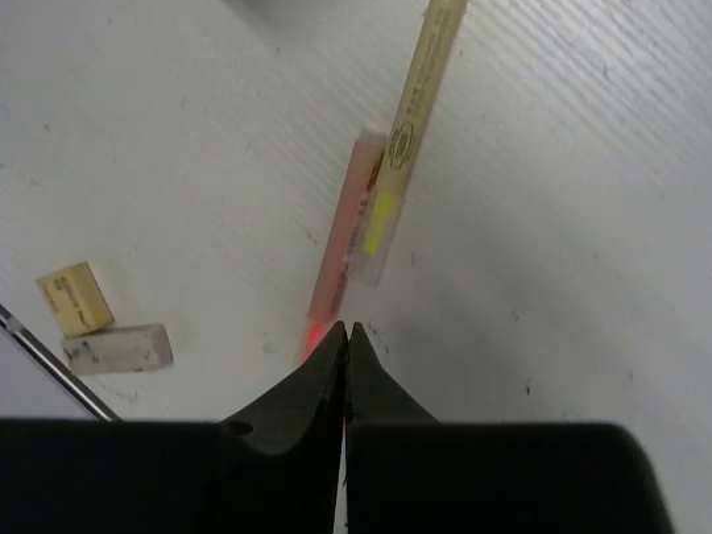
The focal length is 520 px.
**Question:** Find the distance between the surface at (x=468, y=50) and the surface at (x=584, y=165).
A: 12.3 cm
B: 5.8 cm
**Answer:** B

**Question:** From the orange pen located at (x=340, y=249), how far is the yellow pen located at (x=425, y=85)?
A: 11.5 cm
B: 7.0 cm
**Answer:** B

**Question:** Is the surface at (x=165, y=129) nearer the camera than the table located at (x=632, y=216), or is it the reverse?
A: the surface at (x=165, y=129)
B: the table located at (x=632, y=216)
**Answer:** B

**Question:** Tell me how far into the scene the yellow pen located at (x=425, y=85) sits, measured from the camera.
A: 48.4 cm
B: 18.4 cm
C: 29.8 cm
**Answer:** B

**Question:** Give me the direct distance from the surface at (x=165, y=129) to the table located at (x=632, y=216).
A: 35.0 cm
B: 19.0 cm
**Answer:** B

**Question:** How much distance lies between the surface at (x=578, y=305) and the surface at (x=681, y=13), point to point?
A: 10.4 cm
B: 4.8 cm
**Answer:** A

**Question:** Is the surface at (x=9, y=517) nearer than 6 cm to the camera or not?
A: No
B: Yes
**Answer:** B

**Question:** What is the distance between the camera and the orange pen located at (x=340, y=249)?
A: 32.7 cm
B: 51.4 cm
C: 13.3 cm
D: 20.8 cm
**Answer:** D

